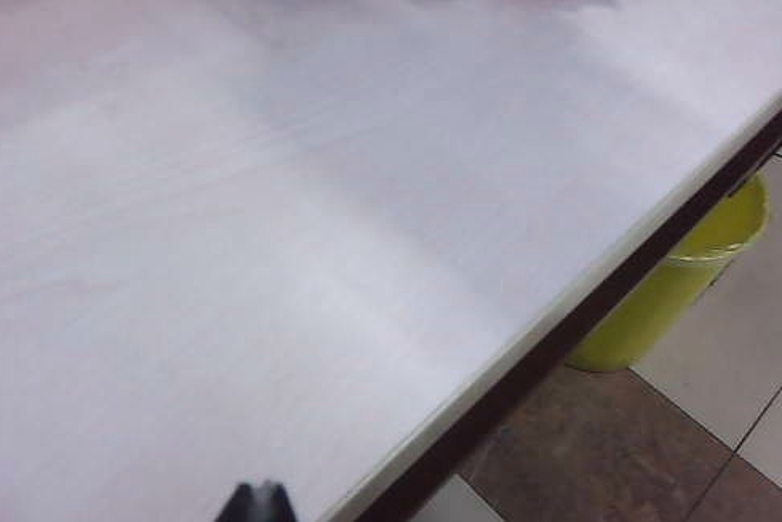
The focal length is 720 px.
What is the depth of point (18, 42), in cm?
25.8
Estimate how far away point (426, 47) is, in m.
0.27
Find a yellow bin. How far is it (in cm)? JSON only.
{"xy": [682, 284], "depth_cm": 80.7}
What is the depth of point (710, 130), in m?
0.25
